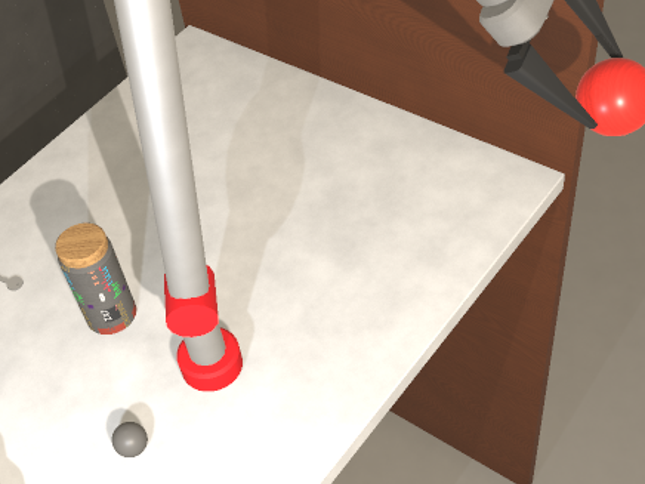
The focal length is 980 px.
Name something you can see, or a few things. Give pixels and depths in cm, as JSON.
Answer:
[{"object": "jar", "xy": [95, 279], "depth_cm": 111.8}]

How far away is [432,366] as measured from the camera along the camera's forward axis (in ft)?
6.133

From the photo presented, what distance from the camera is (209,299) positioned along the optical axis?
103.4 centimetres

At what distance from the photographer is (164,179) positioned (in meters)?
0.893

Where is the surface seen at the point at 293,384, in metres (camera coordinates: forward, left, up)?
(1.132, 0.034, -0.164)

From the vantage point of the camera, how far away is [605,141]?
2584mm

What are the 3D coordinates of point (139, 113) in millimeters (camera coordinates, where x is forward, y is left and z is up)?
(842, 158, 111)

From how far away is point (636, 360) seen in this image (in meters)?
2.146

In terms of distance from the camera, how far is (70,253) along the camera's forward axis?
1101mm

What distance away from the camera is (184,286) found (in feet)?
3.307

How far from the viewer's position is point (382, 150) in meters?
1.370
